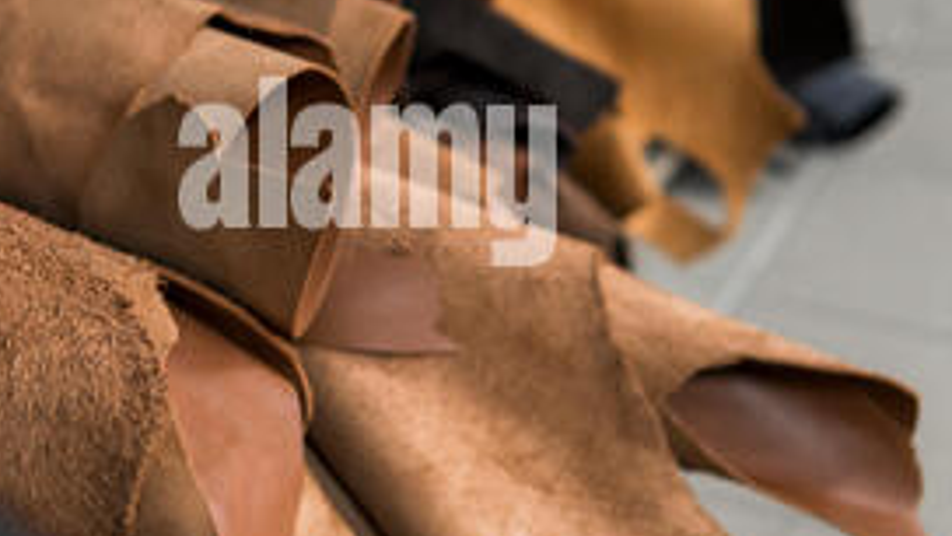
Which of these is closer to the viewer: the dark brown leather piece at x=775, y=411 or the leather offcut at x=96, y=411? Tell me briefly. The leather offcut is the nearer one.
Please compute the straight-line distance between the folded leather flap at x=526, y=467 and the dark brown leather piece at x=775, y=411. Tell me briefly. Close to 0.17 m.
Where along the depth axis is the rolled leather hide at x=33, y=68, counting from the camera? Tell me briefly. That's 1.86 m.
What's the z-distance of the folded leather flap at x=526, y=467 from the camera? Tell me briefly. It's 1.93 m away.
camera to the spot at x=232, y=260 distance pls
Tell me briefly. Depth: 1.81 m.
How far back from the lens is the spot at x=141, y=50? Tell me briefly. Around 1.83 m.
